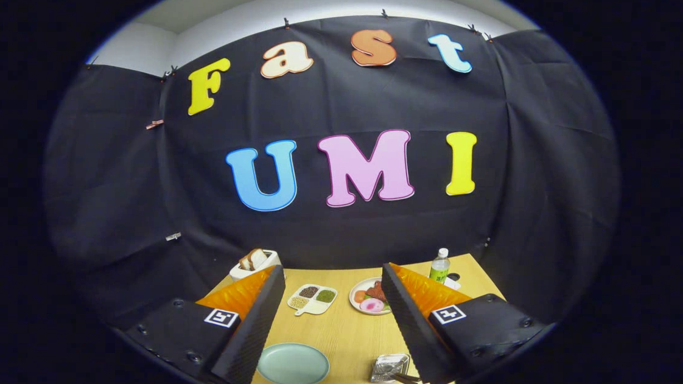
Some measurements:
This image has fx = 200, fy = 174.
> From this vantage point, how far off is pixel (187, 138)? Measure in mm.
758 millimetres
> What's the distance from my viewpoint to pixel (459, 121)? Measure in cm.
70.6 centimetres
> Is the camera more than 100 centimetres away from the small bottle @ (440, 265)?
No
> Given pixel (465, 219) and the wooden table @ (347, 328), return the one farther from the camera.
Pixel (465, 219)
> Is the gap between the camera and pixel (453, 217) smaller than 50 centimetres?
No
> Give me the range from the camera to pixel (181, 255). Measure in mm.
791 millimetres
